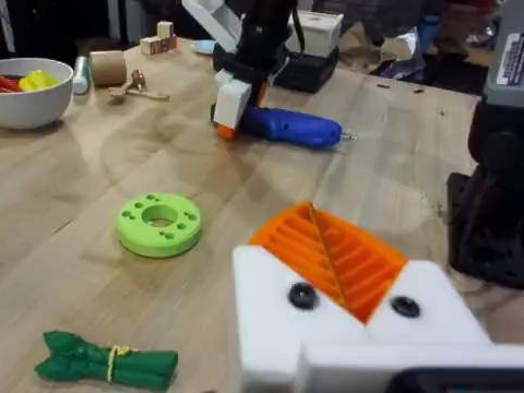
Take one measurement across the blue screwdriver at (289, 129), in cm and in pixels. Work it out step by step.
Real span ≈ 4.7 cm
Opposite edges: (287, 142), (293, 111)
Span in pixels = √((293 − 287)² + (142 − 111)²) = 32 px
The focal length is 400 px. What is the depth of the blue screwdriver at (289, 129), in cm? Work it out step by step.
Distance = focal length × real span / span in pixels = 400 × 4.7 / 32 = 58.8 cm
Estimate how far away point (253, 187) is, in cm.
50.4
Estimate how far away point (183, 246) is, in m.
0.393
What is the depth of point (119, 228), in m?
0.398
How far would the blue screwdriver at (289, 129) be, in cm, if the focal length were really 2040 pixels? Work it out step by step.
Distance = focal length × real span / span in pixels = 2040 × 4.7 / 32 = 299.6 cm
